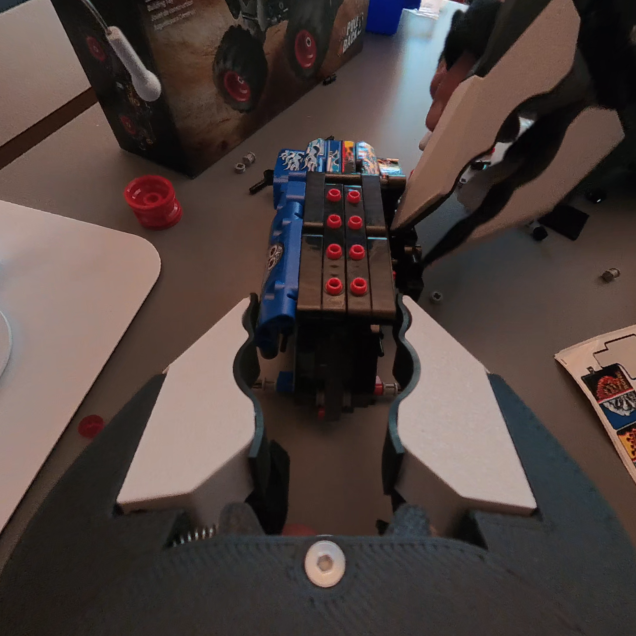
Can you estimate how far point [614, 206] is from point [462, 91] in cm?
24 cm
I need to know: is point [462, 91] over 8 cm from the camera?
yes
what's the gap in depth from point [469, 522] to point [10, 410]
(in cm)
11 cm
